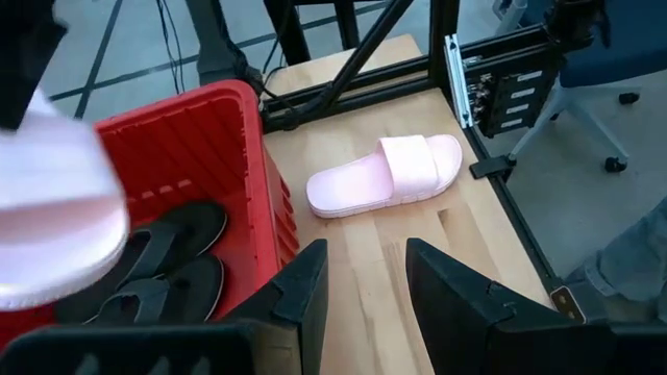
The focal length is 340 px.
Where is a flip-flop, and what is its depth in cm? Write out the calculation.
Location: (165, 243)
Edges: (54, 310), (222, 209)
Size in the image = √((222 − 54)² + (310 − 209)²) = 196 px
Actual size ≈ 29.2 cm
Depth = focal length × actual size ÷ size in the image = 340 × 29.2 ÷ 196 = 50.7 cm
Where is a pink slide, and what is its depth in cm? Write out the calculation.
Location: (399, 176)
Edges: (306, 189), (461, 156)
Size in the image = √((461 − 306)² + (189 − 156)²) = 158 px
Actual size ≈ 24.2 cm
Depth = focal length × actual size ÷ size in the image = 340 × 24.2 ÷ 158 = 52.1 cm
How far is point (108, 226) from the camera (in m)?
0.228
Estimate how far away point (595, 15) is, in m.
0.569
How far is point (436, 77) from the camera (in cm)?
61.8
